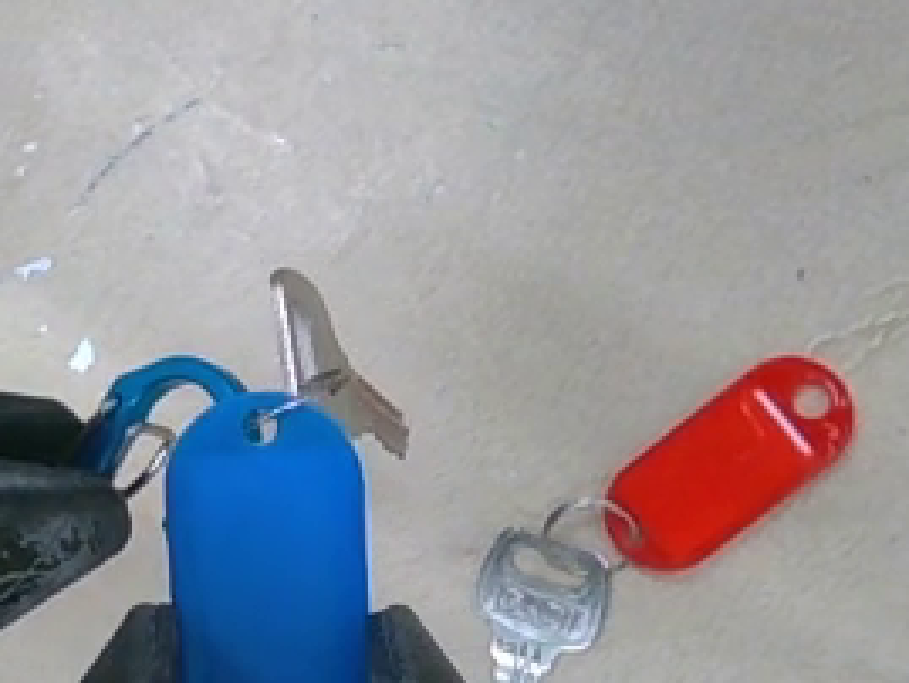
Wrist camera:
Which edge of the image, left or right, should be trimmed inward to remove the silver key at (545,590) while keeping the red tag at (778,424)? Left.
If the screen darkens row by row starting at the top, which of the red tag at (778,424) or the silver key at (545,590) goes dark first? The red tag.
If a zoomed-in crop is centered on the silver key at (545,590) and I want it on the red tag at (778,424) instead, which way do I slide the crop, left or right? Right.
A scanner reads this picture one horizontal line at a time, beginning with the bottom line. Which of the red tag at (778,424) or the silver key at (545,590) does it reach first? The silver key.
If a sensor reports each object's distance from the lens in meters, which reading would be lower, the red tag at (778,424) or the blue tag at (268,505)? The blue tag.
